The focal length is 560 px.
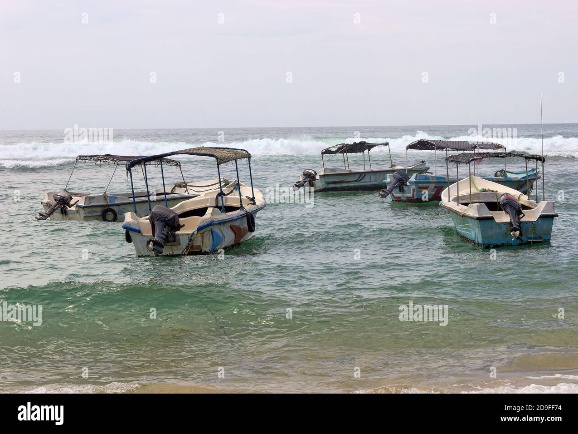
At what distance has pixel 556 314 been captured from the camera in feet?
27.7

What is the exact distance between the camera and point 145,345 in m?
7.84

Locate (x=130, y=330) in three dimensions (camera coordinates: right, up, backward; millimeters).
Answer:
(-2401, -1712, -8503)

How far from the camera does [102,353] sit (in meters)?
7.62

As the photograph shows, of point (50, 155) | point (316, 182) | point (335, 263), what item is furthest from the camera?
point (50, 155)

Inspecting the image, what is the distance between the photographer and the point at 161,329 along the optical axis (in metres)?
8.48

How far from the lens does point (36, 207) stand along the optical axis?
21.6m

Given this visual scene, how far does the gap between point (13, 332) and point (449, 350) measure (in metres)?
6.40

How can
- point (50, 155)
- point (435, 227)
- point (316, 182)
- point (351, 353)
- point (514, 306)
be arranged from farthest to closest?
point (50, 155) > point (316, 182) > point (435, 227) > point (514, 306) > point (351, 353)

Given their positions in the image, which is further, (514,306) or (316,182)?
(316,182)

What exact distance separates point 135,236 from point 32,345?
4.81 m

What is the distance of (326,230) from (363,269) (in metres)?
4.55

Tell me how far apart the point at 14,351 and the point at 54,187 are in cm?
2253

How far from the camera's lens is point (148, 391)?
244 inches

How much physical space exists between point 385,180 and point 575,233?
1108cm

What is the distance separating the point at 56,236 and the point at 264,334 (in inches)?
401

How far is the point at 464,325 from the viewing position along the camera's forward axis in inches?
319

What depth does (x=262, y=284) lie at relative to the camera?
10.6m

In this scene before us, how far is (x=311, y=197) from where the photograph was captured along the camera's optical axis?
23952 millimetres

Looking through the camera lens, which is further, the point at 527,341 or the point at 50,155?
the point at 50,155

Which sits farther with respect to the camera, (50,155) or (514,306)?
(50,155)

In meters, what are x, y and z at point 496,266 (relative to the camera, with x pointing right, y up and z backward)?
(4.16, -0.98, -11.24)

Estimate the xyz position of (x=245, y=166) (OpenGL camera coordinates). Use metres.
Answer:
(-2.99, 3.44, -38.25)
